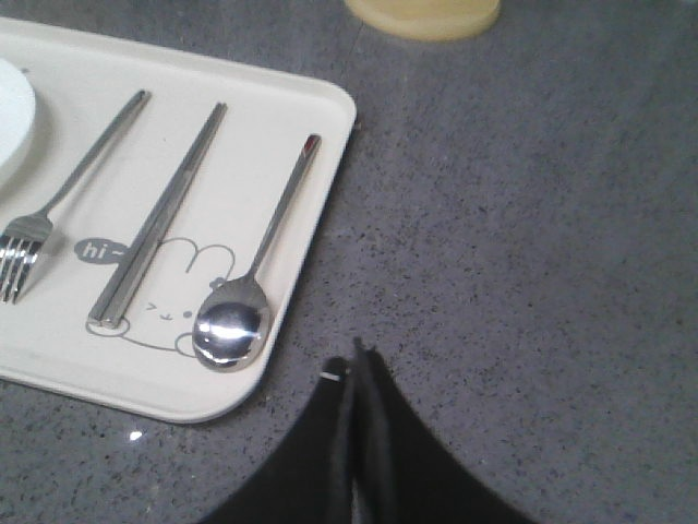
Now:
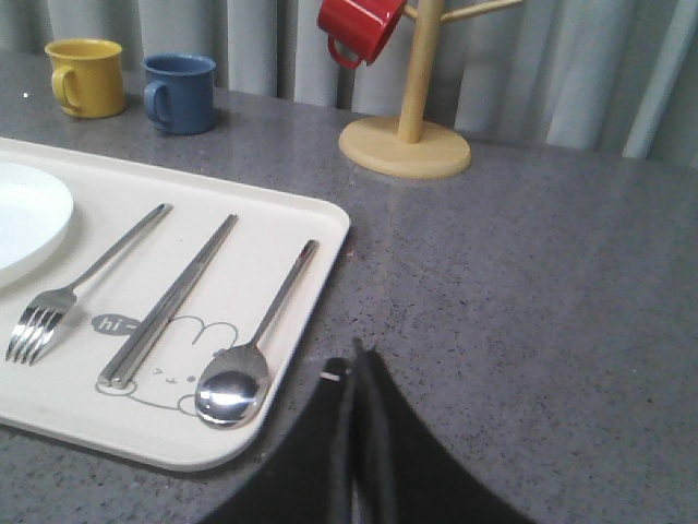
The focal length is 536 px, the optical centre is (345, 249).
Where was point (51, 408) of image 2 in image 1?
[42, 354]
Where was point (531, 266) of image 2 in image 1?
[562, 158]
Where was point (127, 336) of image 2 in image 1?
[114, 266]
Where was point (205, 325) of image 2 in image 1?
[199, 249]
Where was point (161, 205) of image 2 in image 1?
[139, 93]
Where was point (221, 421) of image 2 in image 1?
[223, 361]
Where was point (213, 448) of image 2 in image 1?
[215, 394]
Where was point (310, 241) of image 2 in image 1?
[311, 137]
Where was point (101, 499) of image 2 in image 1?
[105, 451]
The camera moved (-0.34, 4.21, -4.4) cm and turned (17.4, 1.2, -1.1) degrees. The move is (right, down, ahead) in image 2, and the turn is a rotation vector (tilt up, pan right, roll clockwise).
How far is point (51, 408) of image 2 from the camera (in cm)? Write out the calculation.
Match in image 1: (42, 354)
Lens distortion: small
Corrected for the turn = (42, 354) rotated by (-17.4, -1.2, 1.1) degrees = (-13, 535)
Disparity in y = 535 - 408 = 127 px
Pixels from centre = 535 - 249 = 286 px
Depth = (focal length × move down - pixels from centre × move ahead) / disparity = (536 × 4.21 - 286 × (-4.4)) / 127 = (2256.56 - (-1258.4)) / 127 = 3514.96 / 127 = 27.7 cm
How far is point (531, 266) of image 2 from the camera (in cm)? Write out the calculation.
Match in image 1: (562, 158)
Lens distortion: small
Corrected for the turn = (562, 158) rotated by (-17.4, -1.2, 1.1) degrees = (548, 326)
Disparity in y = 326 - 266 = 60 px
Pixels from centre = 326 - 249 = 77 px
Depth = (focal length × move down - pixels from centre × move ahead) / disparity = (536 × 4.21 - 77 × (-4.4)) / 60 = (2256.56 - (-338.8)) / 60 = 2595.36 / 60 = 43.3 cm
